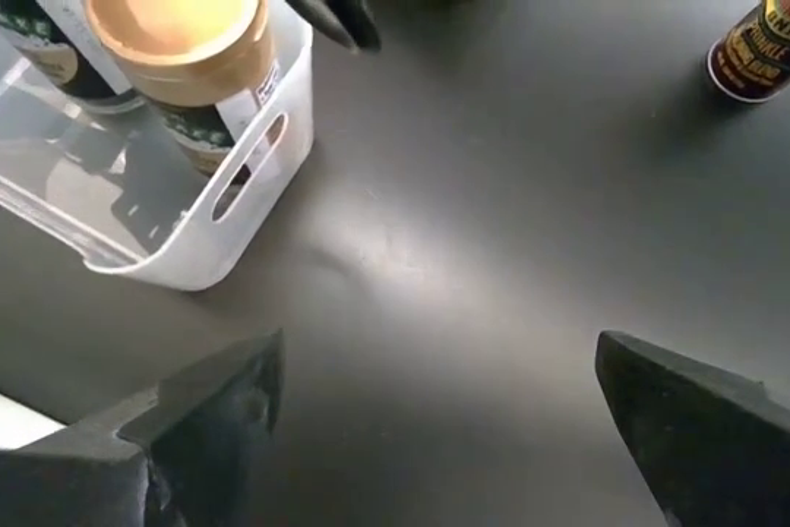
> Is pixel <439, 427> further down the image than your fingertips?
yes
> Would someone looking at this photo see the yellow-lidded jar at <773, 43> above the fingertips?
yes
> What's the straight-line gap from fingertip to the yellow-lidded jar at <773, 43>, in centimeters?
29.2 cm
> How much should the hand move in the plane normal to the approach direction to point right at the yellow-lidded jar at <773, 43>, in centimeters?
right: 20.0 cm; up: 8.1 cm
